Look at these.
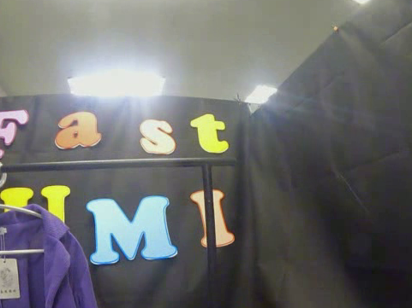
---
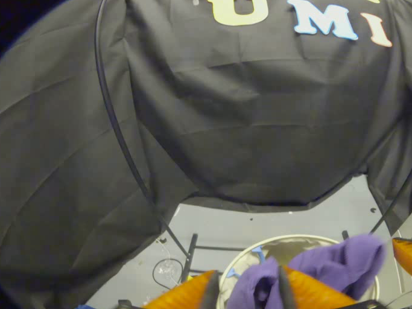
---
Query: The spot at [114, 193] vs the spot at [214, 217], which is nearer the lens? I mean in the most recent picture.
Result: the spot at [114, 193]
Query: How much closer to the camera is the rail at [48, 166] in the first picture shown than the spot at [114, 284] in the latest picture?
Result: 36.6 centimeters
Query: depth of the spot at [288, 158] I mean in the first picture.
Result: 115.5 centimeters
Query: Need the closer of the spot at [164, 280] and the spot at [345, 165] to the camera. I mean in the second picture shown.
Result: the spot at [164, 280]
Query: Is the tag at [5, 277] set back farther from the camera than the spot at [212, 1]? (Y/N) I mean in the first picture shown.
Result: N
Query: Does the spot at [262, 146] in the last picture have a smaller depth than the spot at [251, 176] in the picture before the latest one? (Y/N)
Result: Y
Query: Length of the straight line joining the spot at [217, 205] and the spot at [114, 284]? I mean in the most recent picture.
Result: 90.7 centimeters
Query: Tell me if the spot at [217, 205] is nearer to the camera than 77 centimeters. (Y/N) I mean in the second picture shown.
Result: N
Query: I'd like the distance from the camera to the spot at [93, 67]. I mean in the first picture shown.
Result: 277.3 centimeters
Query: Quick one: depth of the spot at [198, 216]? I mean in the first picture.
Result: 115.3 centimeters
